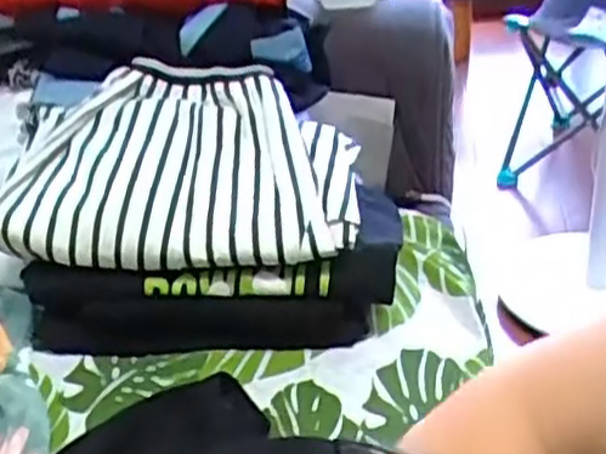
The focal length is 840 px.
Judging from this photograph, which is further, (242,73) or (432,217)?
(432,217)

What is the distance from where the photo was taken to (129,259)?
0.705 metres

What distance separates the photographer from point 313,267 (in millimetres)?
694

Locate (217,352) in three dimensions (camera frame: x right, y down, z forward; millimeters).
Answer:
(-77, 114, 756)

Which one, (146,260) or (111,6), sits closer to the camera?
(146,260)

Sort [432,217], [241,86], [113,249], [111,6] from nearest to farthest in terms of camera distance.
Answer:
[113,249] → [241,86] → [111,6] → [432,217]

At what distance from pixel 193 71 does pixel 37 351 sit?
11.75 inches

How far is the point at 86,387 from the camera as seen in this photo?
0.739 m

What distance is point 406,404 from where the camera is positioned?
0.719 meters

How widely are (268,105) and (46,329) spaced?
0.289m

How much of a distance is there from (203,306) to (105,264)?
0.091 metres

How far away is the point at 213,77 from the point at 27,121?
0.214m

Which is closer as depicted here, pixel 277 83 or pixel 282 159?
pixel 282 159

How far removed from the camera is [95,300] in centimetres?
72.1

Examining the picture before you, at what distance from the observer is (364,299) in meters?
0.732

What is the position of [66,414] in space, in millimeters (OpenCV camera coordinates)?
(-201, 160, 709)

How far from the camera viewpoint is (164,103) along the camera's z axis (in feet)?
2.524

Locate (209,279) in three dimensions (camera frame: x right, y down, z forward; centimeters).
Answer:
(-7.9, 4.5, 70.6)

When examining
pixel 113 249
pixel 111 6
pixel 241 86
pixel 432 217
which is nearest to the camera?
pixel 113 249

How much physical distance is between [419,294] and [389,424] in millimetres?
180

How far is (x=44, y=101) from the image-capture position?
0.837 metres

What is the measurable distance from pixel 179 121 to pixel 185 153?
28mm

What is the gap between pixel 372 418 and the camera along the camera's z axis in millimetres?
696
